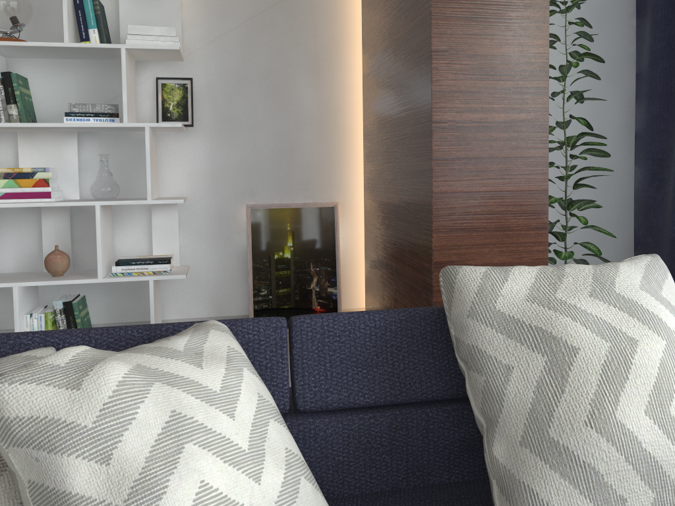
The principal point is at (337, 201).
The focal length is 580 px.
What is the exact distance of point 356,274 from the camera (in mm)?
3243

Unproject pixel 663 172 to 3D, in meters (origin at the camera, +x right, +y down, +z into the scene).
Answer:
(1.80, -0.16, 3.21)

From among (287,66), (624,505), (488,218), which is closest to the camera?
(624,505)

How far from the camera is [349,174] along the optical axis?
3.21 meters

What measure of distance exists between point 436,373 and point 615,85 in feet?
9.40

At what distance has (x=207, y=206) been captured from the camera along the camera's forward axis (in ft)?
10.1

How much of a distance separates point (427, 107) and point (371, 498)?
1.41m

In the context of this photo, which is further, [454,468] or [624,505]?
[454,468]

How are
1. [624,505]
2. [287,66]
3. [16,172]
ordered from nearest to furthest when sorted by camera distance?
1. [624,505]
2. [16,172]
3. [287,66]

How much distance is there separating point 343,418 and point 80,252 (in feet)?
7.72

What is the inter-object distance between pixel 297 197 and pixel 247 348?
85.0 inches

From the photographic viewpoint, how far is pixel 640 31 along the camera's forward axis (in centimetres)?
333

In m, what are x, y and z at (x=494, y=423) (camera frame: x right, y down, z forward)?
(0.24, 0.34, 0.88)

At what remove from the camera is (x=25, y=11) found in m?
2.63

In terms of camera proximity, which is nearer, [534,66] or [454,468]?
[454,468]

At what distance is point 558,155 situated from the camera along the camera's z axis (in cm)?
331

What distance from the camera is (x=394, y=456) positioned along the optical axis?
103cm

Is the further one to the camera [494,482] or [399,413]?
[399,413]

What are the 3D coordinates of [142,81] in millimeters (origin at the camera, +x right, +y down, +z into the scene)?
(-996, -612, 2976)

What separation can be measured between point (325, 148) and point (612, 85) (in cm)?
170

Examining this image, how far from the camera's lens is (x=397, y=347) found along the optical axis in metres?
1.06

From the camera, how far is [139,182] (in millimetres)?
2998

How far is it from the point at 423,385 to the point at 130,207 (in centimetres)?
231
